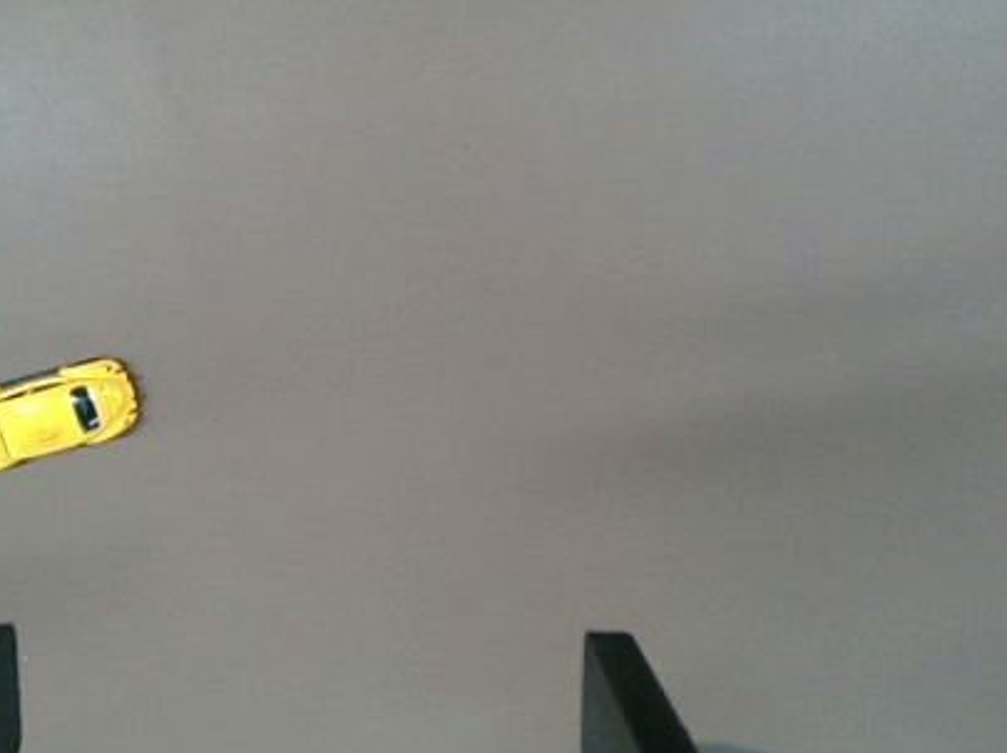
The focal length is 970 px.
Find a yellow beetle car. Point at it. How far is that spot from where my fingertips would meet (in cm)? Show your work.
Where the fingertips would meet: at (308, 652), depth ~ 16.4 cm
Yellow beetle car: at (36, 416), depth ~ 52.7 cm
Ahead = object depth - fingertip depth = 52.7 - 16.4 = 36.3 cm
Right of the fingertips ~ -17.4 cm
Down from the fingertips ~ 0.3 cm
Straight-line distance = sqrt(ahead**2 + right**2 + down**2) = sqrt(36.3**2 + (-17.4)**2 + 0.3**2) = 40.3 cm
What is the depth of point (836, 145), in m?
0.526
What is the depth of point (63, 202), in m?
0.544
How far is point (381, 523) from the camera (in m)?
0.566
